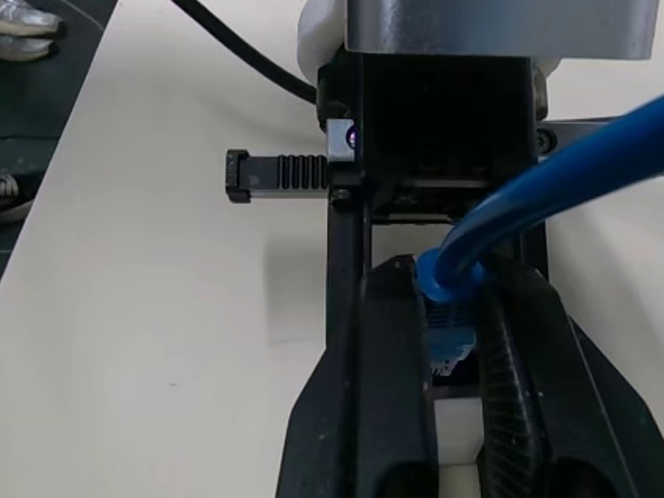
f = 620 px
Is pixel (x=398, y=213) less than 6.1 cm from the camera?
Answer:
No.
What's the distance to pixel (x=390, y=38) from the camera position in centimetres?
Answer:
Approximately 7.6 cm.
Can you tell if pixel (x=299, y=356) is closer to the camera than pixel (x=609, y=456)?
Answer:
No.
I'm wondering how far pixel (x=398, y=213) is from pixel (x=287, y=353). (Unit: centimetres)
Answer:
Approximately 5.8 cm.
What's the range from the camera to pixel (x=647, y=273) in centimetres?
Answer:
Approximately 18.7 cm.
